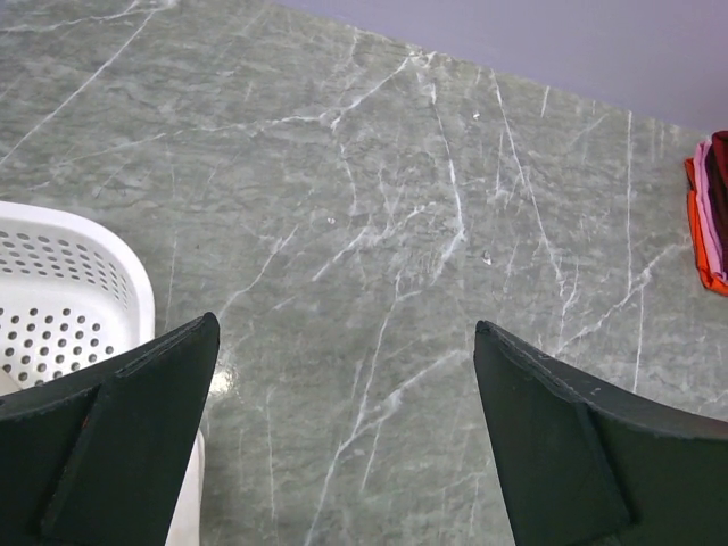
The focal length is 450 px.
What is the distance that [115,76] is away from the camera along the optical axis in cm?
42.1

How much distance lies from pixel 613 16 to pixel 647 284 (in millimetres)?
329

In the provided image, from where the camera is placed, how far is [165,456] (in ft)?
0.364

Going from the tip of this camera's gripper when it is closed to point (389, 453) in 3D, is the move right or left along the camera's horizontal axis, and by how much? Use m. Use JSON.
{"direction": "right", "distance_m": 0.029}

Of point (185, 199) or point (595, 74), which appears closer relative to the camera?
point (185, 199)

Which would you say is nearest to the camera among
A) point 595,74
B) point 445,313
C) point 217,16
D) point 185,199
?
point 185,199

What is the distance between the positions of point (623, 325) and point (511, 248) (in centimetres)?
16.4

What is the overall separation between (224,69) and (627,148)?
55.1 cm

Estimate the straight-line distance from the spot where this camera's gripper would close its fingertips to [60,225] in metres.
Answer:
0.232

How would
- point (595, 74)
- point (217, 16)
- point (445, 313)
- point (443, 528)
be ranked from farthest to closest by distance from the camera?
point (595, 74) → point (217, 16) → point (445, 313) → point (443, 528)

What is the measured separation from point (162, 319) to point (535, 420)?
333 mm

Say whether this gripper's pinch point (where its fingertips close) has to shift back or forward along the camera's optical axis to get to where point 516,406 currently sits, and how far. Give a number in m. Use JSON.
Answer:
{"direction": "back", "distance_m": 0.041}

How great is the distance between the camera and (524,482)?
0.102 metres

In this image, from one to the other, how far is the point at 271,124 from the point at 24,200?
0.747 ft

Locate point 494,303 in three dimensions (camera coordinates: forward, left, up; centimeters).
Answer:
(46.9, -13.9, -2.9)

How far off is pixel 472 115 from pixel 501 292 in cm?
23.3

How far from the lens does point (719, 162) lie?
0.593m

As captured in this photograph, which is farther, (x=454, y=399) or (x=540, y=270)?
(x=540, y=270)

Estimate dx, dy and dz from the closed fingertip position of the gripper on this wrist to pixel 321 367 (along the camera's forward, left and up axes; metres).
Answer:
(0.239, 0.030, -0.063)

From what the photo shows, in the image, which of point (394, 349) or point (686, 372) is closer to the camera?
point (394, 349)

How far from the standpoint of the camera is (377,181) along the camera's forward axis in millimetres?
475

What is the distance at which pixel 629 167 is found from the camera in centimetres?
61.8

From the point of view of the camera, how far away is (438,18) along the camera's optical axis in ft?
1.768

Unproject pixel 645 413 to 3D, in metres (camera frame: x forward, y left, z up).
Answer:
(0.074, -0.048, -0.023)

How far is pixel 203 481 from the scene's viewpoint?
0.331 m

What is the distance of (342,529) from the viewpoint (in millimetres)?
350

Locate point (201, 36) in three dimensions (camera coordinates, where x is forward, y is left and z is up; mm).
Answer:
(468, 170, 254)
